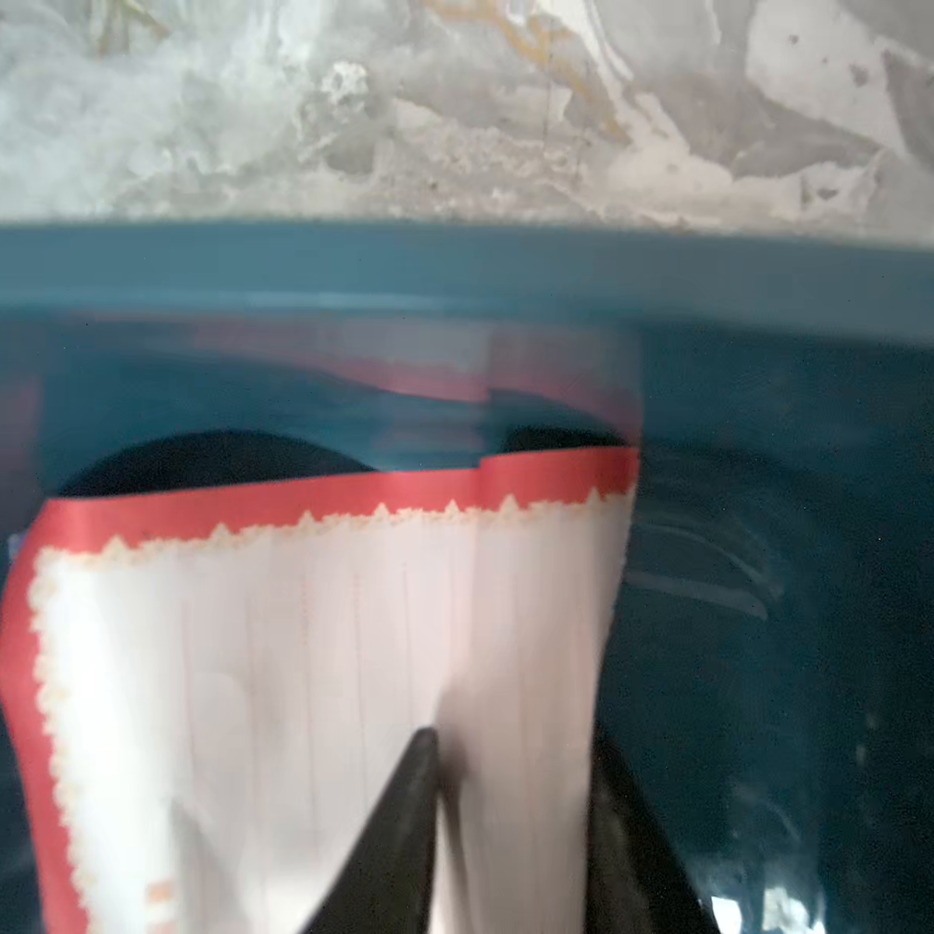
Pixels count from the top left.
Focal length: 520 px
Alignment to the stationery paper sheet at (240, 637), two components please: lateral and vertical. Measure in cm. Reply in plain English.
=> To point right at the stationery paper sheet, I need to shift 4.7 cm to the left and 2.4 cm up.
